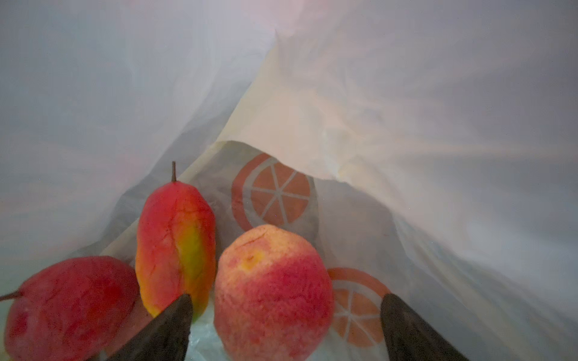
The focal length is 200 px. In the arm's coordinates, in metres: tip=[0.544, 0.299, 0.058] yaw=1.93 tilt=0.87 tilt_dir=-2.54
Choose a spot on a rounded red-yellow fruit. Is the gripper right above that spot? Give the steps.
Rounded red-yellow fruit: pixel (271, 291)
Going straight down, the gripper lands at: (287, 300)
Gap right in the image ≈ -0.006 m
Gap up in the image ≈ 0.004 m
Image right, in the arm's axes = (cos(yaw), sin(yaw)) = (cos(1.93), sin(1.93)) = (-0.352, 0.936)
Image up, in the arm's axes = (-sin(yaw), cos(yaw)) = (-0.936, -0.352)
Move = gap right * image right + gap up * image up = -0.006 * (-0.352, 0.936) + 0.004 * (-0.936, -0.352) = (-0.002, -0.007) m
New position = tip + move = (0.544, 0.299) + (-0.002, -0.007) = (0.542, 0.292) m
Length of the move = sqrt((-0.002)^2 + (-0.007)^2) = 0.007 m
Lined up (within 0.02 m)? 0.007 < 0.02, so yes
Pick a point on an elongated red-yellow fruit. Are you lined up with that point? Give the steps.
Elongated red-yellow fruit: pixel (176, 249)
Going straight down, the gripper lands at: (287, 300)
Gap right in the image ≈ -0.063 m
Gap up in the image ≈ 0.022 m
Image right, in the arm's axes = (cos(yaw), sin(yaw)) = (cos(1.93), sin(1.93)) = (-0.352, 0.936)
Image up, in the arm's axes = (-sin(yaw), cos(yaw)) = (-0.936, -0.352)
Move = gap right * image right + gap up * image up = -0.063 * (-0.352, 0.936) + 0.022 * (-0.936, -0.352) = (0.002, -0.067) m
New position = tip + move = (0.544, 0.299) + (0.002, -0.067) = (0.546, 0.232) m
Length of the move = sqrt(0.002^2 + (-0.067)^2) = 0.067 m
Lined up (within 0.02 m)? 0.067 >= 0.02, so no
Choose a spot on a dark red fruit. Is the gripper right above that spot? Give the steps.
Dark red fruit: pixel (68, 309)
Going straight down, the gripper lands at: (287, 300)
Gap right in the image ≈ -0.127 m
Gap up in the image ≈ -0.008 m
Image right, in the arm's axes = (cos(yaw), sin(yaw)) = (cos(1.93), sin(1.93)) = (-0.352, 0.936)
Image up, in the arm's axes = (-sin(yaw), cos(yaw)) = (-0.936, -0.352)
Move = gap right * image right + gap up * image up = -0.127 * (-0.352, 0.936) + (-0.008) * (-0.936, -0.352) = (0.052, -0.116) m
New position = tip + move = (0.544, 0.299) + (0.052, -0.116) = (0.596, 0.183) m
Length of the move = sqrt(0.052^2 + (-0.116)^2) = 0.127 m
Lined up (within 0.02 m)? 0.127 >= 0.02, so no
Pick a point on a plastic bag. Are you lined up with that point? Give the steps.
Plastic bag: pixel (406, 125)
Going straight down, the gripper lands at: (287, 300)
Gap right in the image ≈ 0.079 m
Gap up in the image ≈ 0.104 m
Image right, in the arm's axes = (cos(yaw), sin(yaw)) = (cos(1.93), sin(1.93)) = (-0.352, 0.936)
Image up, in the arm's axes = (-sin(yaw), cos(yaw)) = (-0.936, -0.352)
Move = gap right * image right + gap up * image up = 0.079 * (-0.352, 0.936) + 0.104 * (-0.936, -0.352) = (-0.125, 0.037) m
New position = tip + move = (0.544, 0.299) + (-0.125, 0.037) = (0.419, 0.336) m
Length of the move = sqrt((-0.125)^2 + 0.037^2) = 0.130 m
Lined up (within 0.02 m)? 0.130 >= 0.02, so no
